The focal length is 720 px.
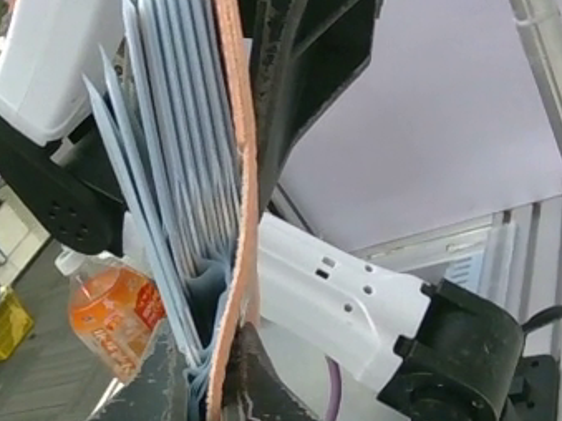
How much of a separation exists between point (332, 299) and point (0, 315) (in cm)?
343.5

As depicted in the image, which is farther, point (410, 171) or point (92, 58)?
point (410, 171)

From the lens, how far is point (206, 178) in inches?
4.93

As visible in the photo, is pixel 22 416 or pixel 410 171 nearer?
pixel 410 171

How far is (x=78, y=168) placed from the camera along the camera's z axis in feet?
1.487

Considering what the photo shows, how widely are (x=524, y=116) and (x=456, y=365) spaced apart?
0.349 meters

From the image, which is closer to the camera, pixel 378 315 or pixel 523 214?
pixel 378 315

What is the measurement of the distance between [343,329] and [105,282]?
1.367 ft

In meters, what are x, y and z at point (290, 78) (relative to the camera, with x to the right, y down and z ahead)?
(0.002, -0.032, 0.176)

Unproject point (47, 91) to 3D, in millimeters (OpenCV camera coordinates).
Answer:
(-139, -70, 418)

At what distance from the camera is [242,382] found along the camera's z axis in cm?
10.5

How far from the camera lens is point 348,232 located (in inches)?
33.98

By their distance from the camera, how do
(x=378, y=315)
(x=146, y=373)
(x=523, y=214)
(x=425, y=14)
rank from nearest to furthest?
(x=146, y=373)
(x=378, y=315)
(x=425, y=14)
(x=523, y=214)

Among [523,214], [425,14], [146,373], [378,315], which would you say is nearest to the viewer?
[146,373]

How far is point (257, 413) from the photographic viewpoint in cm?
9.2

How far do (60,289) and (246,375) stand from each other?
3968 mm

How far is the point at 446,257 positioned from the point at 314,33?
1.974 ft

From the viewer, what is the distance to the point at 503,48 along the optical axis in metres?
0.664

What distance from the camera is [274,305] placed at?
0.460 meters

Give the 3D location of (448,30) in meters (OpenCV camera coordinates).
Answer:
(0.149, -0.161, 0.672)

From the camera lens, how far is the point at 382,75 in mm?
718

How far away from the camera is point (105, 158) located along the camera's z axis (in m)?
0.462

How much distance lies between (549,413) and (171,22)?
485 mm
